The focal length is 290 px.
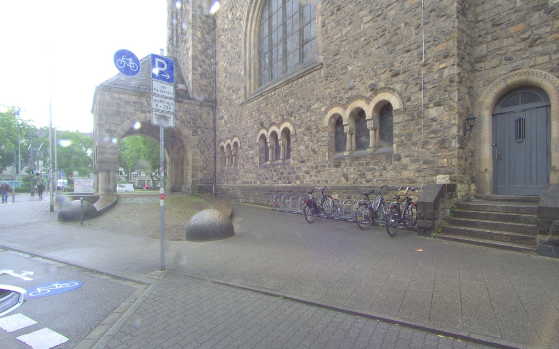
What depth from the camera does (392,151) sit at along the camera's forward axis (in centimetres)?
891

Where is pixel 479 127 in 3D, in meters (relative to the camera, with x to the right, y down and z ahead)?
(5.53, -1.38, 7.90)

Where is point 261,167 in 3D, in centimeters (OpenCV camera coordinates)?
(-97, -67, 1536)

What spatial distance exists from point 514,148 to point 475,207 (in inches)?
82.0

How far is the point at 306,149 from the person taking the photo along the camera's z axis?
12.4 metres

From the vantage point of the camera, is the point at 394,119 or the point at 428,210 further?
the point at 394,119

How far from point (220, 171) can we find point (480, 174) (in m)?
15.3

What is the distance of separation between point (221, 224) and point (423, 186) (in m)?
5.68

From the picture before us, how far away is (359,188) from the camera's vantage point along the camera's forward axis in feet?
32.2

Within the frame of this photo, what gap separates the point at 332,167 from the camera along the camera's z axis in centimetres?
1106

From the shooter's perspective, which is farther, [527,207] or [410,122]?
[410,122]

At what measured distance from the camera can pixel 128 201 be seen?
15.4m

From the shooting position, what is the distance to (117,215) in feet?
38.1

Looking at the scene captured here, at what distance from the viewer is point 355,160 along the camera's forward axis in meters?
10.1

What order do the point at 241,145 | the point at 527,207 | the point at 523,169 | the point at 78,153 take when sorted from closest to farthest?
the point at 527,207 → the point at 523,169 → the point at 241,145 → the point at 78,153

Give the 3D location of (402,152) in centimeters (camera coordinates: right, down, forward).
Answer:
(370, -79, 865)

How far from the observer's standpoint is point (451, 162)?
751 centimetres

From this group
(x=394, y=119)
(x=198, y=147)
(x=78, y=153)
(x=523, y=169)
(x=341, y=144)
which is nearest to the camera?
(x=523, y=169)

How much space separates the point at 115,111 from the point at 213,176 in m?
7.11

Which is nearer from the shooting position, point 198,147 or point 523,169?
point 523,169

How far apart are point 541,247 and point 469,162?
9.84ft

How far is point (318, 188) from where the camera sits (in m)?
11.5

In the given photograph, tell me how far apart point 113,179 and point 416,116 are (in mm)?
16436
